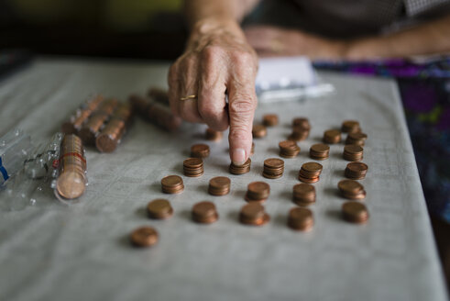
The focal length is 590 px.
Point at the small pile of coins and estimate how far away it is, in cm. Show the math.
Position in the image: (351, 189)
Edges: (337, 183), (365, 195)
Size in the image = √((365 − 337)² + (195 − 183)²) = 30 px
Actual size ≈ 1.8 cm
Depth = focal length × actual size / size in the image = 590 × 1.8 / 30 = 35.4 cm
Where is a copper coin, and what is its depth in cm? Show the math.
Position in the image: (71, 183)
Edges: (59, 194), (83, 172)
Size in the image = √((83 − 59)² + (194 − 172)²) = 33 px
Actual size ≈ 2.0 cm
Depth = focal length × actual size / size in the image = 590 × 2.0 / 33 = 35.8 cm
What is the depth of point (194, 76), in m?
0.43
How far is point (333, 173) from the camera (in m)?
0.40
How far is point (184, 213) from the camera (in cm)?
35.6
